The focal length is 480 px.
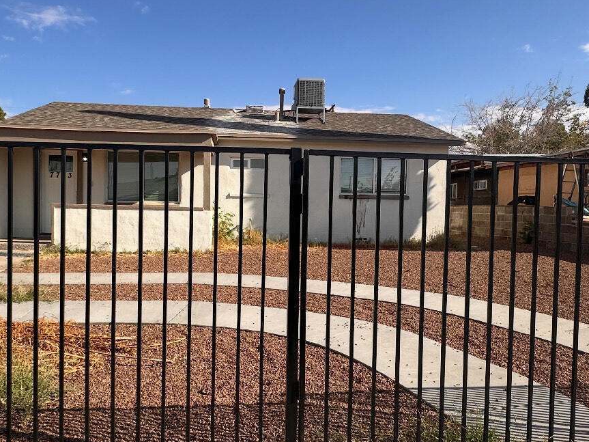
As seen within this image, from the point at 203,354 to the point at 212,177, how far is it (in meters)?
8.87

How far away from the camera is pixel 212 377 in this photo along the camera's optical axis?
2424 millimetres

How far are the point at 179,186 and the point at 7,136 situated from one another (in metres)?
3.97

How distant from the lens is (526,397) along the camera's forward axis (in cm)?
341

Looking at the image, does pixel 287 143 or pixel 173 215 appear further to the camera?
pixel 287 143

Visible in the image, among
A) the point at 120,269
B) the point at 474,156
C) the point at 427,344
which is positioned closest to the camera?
the point at 474,156

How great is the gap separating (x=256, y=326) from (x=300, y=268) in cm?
255

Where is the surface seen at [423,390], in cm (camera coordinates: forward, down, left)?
(356, 126, -96)

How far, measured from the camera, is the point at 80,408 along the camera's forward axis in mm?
3118

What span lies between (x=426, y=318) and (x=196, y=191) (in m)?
7.91

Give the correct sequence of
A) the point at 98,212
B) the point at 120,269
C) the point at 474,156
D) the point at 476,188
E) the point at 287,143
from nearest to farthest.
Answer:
the point at 474,156
the point at 120,269
the point at 98,212
the point at 287,143
the point at 476,188

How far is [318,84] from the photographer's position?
16169 millimetres

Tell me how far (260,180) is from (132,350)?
9.20 meters

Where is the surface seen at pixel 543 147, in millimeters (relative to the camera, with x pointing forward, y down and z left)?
(24601, -3733, -12605)

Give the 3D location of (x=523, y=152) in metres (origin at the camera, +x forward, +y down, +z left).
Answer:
(24.88, -3.54, -11.75)

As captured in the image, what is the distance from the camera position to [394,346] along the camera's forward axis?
455 cm

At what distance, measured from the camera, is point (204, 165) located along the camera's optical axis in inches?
463

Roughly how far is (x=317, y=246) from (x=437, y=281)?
195 inches

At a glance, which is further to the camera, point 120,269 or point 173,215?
point 173,215

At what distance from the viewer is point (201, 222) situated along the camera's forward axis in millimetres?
11031

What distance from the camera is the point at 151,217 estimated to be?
10.7m

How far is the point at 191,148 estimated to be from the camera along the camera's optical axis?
7.65 feet

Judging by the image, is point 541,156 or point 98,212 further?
point 98,212
